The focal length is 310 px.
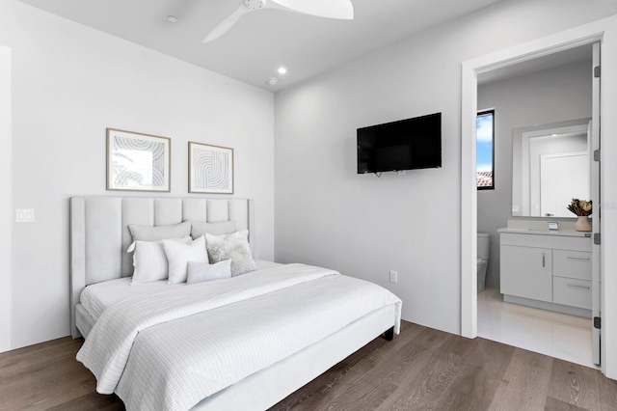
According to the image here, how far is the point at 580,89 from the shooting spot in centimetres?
346

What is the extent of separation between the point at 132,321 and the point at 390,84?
3.04 m

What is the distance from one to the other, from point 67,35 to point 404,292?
395 cm

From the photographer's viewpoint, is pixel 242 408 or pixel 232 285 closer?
pixel 242 408

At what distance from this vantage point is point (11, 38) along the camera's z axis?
2.48 meters

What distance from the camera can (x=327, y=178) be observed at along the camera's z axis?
3822 mm

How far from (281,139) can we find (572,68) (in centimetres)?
357

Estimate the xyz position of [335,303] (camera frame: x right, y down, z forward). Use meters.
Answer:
(0.19, 0.68, 2.15)

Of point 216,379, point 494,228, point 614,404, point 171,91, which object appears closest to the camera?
point 216,379

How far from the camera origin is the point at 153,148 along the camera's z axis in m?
3.26

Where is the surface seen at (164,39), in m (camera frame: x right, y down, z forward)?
(-1.42, -1.64, 3.04)

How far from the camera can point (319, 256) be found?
3906mm

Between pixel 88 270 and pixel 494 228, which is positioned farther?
pixel 494 228

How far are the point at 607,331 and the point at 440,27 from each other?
272 cm

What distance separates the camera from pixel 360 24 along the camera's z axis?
9.22 ft

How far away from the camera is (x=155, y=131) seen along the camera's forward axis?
3.29 metres

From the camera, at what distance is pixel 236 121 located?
4035 mm

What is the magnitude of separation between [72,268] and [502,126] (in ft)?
16.6

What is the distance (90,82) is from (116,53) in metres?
0.39

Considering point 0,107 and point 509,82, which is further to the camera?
point 509,82

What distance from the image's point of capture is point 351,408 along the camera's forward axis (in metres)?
1.79

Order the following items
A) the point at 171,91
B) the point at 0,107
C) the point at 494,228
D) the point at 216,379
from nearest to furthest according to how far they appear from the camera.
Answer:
1. the point at 216,379
2. the point at 0,107
3. the point at 171,91
4. the point at 494,228

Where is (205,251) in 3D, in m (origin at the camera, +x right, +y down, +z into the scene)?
(-0.97, 0.43, 2.92)
